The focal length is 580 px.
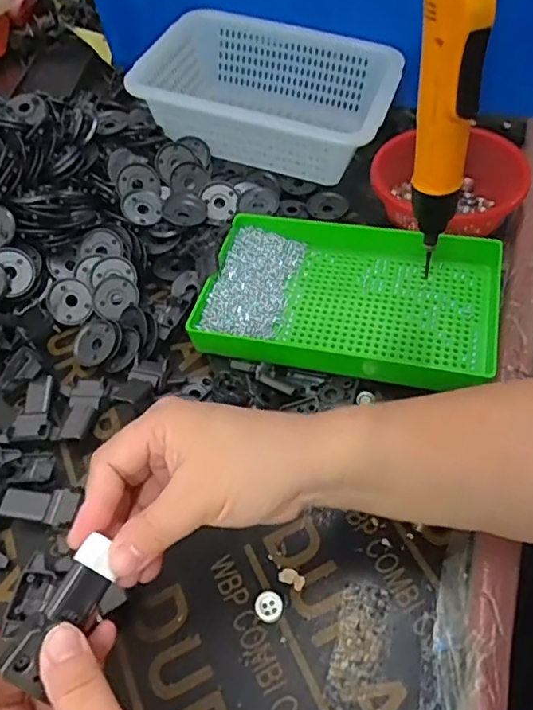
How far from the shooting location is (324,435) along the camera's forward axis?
11.96 inches

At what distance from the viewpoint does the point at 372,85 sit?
650mm

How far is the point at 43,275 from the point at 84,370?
10.4 cm

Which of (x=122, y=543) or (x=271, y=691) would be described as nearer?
(x=122, y=543)

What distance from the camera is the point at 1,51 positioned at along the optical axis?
880 mm

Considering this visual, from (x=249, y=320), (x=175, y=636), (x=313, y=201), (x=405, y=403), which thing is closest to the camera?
(x=405, y=403)

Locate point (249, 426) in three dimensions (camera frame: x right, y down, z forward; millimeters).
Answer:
(-9, 37, 302)

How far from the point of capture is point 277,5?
2.289ft

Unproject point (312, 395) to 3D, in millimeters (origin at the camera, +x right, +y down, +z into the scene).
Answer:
(37, 32, 461)

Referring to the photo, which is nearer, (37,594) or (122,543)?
(122,543)

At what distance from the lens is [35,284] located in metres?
0.53

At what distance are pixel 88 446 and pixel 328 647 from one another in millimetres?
234

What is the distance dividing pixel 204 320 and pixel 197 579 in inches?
8.15

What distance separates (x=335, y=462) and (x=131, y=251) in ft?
1.11

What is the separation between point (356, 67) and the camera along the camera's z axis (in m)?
0.65

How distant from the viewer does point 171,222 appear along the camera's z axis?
1.818 ft

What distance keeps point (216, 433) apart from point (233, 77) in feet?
1.82

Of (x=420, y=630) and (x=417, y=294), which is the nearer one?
(x=420, y=630)

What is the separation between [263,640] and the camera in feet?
1.20

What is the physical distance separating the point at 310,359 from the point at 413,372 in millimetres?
81

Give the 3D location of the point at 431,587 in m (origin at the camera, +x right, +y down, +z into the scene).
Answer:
(0.107, 0.151, 0.376)

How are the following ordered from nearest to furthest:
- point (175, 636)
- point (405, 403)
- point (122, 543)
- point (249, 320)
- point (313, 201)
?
point (122, 543) → point (405, 403) → point (175, 636) → point (249, 320) → point (313, 201)

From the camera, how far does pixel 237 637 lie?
1.213 ft
